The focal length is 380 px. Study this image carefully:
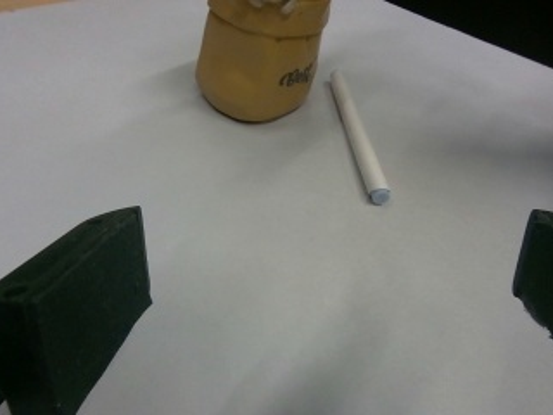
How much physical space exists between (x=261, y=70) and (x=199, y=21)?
0.17 meters

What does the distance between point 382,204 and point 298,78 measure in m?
0.10

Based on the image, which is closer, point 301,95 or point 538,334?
point 538,334

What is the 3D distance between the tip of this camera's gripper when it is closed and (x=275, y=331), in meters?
0.07

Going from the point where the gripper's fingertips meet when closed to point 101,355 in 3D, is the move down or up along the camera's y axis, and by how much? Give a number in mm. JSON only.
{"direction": "down", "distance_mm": 21}

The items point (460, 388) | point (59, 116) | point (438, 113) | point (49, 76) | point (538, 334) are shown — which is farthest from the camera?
point (438, 113)

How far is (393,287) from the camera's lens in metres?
0.18

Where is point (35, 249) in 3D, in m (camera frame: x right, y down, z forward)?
(-0.103, 0.018, 0.164)

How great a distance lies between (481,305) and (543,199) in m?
0.12

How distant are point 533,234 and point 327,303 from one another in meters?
0.10

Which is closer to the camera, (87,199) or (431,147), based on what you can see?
(87,199)

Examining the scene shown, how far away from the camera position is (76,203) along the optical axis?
0.610 feet

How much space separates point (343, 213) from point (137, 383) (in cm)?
13.0

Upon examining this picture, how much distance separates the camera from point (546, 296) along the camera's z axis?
75 millimetres

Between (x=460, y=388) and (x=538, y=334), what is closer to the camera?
(x=460, y=388)

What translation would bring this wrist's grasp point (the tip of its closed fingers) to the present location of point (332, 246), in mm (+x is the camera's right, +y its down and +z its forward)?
(13, 13, 80)

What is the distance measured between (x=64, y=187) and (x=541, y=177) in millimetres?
316

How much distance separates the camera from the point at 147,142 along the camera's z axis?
0.737 ft

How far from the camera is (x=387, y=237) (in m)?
0.20

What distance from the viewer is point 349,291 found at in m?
0.17

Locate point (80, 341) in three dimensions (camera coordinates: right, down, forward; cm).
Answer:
(-3.4, 2.3, 6.6)

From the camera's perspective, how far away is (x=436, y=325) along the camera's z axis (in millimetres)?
169

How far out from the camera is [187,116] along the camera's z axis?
24.9cm

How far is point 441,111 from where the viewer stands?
31.5 centimetres

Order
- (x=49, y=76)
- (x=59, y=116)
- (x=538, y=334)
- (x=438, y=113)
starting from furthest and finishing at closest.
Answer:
1. (x=438, y=113)
2. (x=49, y=76)
3. (x=59, y=116)
4. (x=538, y=334)

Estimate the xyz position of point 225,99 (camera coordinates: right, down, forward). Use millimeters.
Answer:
(-33, -70, 243)

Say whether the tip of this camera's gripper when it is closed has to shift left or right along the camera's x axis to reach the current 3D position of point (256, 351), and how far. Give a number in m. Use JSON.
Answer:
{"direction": "left", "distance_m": 0.024}
